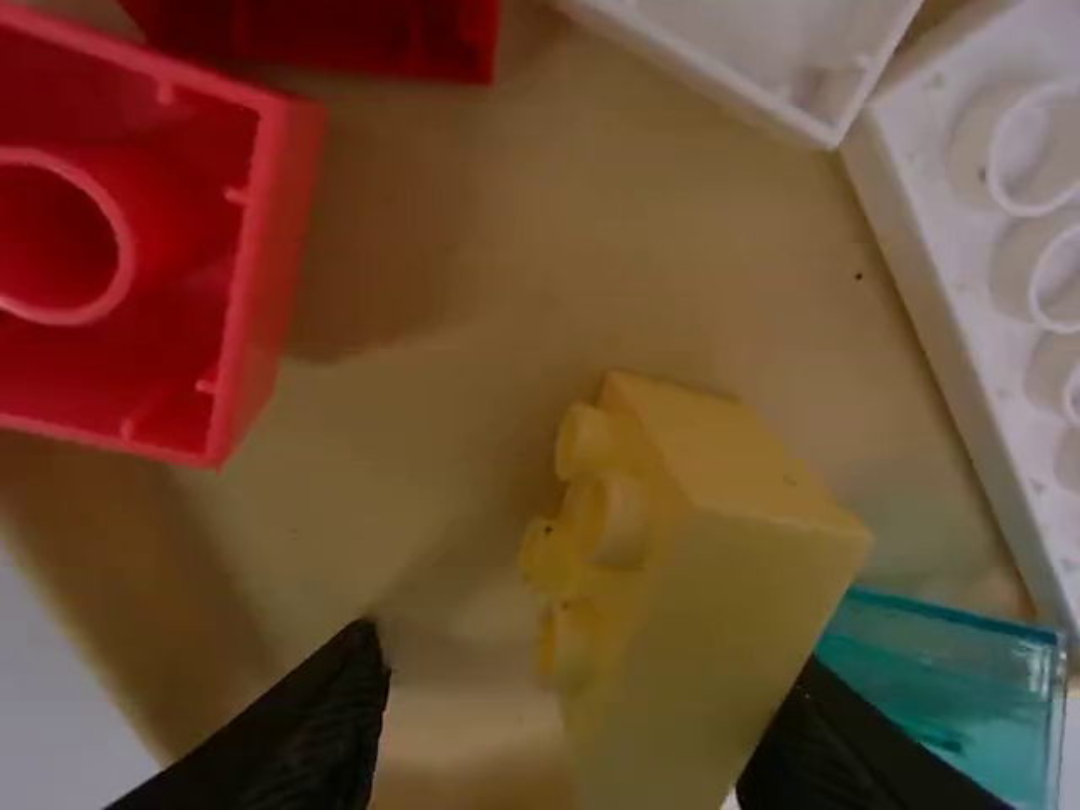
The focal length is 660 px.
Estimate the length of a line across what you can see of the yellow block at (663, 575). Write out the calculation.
True size ≈ 4.3 cm
Endpoints: (569, 743), (753, 418)
Size in the image = √((753 − 569)² + (743 − 418)²) = 373 px
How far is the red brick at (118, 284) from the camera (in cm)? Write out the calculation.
True size ≈ 3.1 cm
Endpoints: (86, 442), (165, 55)
Size in the image = √((165 − 86)² + (442 − 55)²) = 395 px
Depth = focal length × true size ÷ size in the image = 660 × 3.1 ÷ 395 = 5.2 cm
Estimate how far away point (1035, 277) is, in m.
0.071
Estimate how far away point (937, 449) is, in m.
0.093
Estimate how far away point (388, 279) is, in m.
0.075
